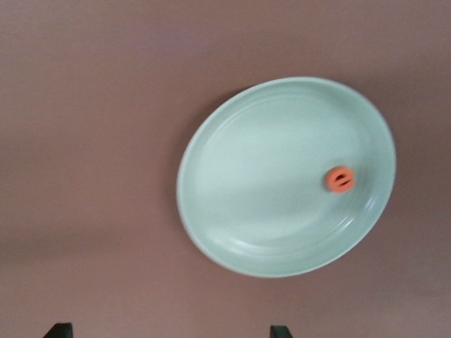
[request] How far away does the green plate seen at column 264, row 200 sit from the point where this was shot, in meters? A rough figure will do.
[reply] 0.34 m
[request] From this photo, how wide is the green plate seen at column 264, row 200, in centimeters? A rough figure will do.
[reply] 20 cm
